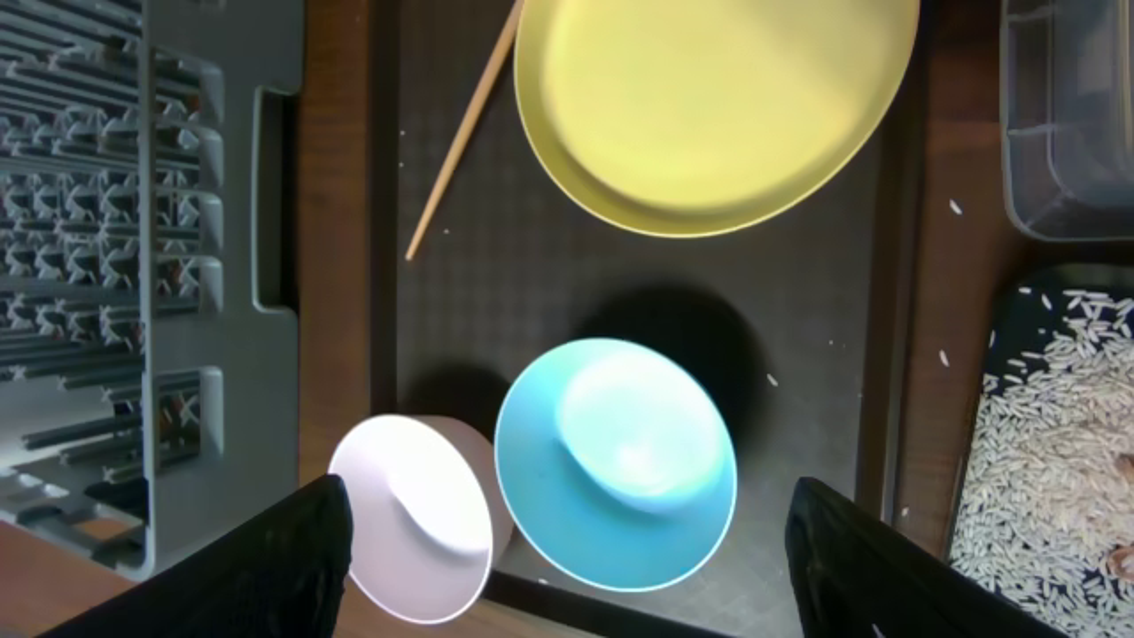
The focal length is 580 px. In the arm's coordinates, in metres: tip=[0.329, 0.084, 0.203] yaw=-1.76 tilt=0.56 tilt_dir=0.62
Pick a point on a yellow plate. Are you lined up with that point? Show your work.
Yellow plate: at (711, 89)
Spot straight below the gripper: (740, 367)
Error right in the image ≈ -0.015 m
Error up in the image ≈ 0.137 m
Image right, in the arm's axes = (cos(yaw), sin(yaw)) = (cos(-1.76), sin(-1.76)) = (-0.188, -0.982)
Image up, in the arm's axes = (-sin(yaw), cos(yaw)) = (0.982, -0.188)
Move = error right · image right + error up · image up = -0.015 · (-0.188, -0.982) + 0.137 · (0.982, -0.188) = (0.137, -0.011) m
New position = tip + move = (0.329, 0.084) + (0.137, -0.011) = (0.466, 0.073) m
Distance to move = √(0.137² + (-0.011)²) = 0.137 m
Lined up (within 0.02 m)? 0.137 ≥ 0.02, so no
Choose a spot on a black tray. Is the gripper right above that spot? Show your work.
Black tray: at (1055, 442)
Spot straight below the gripper: (740, 367)
Error right in the image ≈ 0.126 m
Error up in the image ≈ -0.023 m
Image right, in the arm's axes = (cos(yaw), sin(yaw)) = (cos(-1.76), sin(-1.76)) = (-0.188, -0.982)
Image up, in the arm's axes = (-sin(yaw), cos(yaw)) = (0.982, -0.188)
Move = error right · image right + error up · image up = 0.126 · (-0.188, -0.982) + (-0.023) · (0.982, -0.188) = (-0.046, -0.119) m
New position = tip + move = (0.329, 0.084) + (-0.046, -0.119) = (0.283, -0.035) m
Distance to move = √((-0.046)² + (-0.119)²) = 0.128 m
Lined up (within 0.02 m)? 0.128 ≥ 0.02, so no
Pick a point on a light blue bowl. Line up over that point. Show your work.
Light blue bowl: at (617, 465)
Spot straight below the gripper: (740, 367)
Error right in the image ≈ -0.063 m
Error up in the image ≈ -0.057 m
Image right, in the arm's axes = (cos(yaw), sin(yaw)) = (cos(-1.76), sin(-1.76)) = (-0.188, -0.982)
Image up, in the arm's axes = (-sin(yaw), cos(yaw)) = (0.982, -0.188)
Move = error right · image right + error up · image up = -0.063 · (-0.188, -0.982) + (-0.057) · (0.982, -0.188) = (-0.044, 0.073) m
New position = tip + move = (0.329, 0.084) + (-0.044, 0.073) = (0.285, 0.157) m
Distance to move = √((-0.044)² + 0.073²) = 0.085 m
Lined up before moving (within 0.02 m)? 0.085 ≥ 0.02, so no
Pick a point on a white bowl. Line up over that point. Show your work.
White bowl: at (413, 520)
Spot straight below the gripper: (740, 367)
Error right in the image ≈ -0.204 m
Error up in the image ≈ -0.113 m
Image right, in the arm's axes = (cos(yaw), sin(yaw)) = (cos(-1.76), sin(-1.76)) = (-0.188, -0.982)
Image up, in the arm's axes = (-sin(yaw), cos(yaw)) = (0.982, -0.188)
Move = error right · image right + error up · image up = -0.204 · (-0.188, -0.982) + (-0.113) · (0.982, -0.188) = (-0.073, 0.222) m
New position = tip + move = (0.329, 0.084) + (-0.073, 0.222) = (0.256, 0.306) m
Distance to move = √((-0.073)² + 0.222²) = 0.234 m
Lined up before moving (within 0.02 m)? 0.234 ≥ 0.02, so no
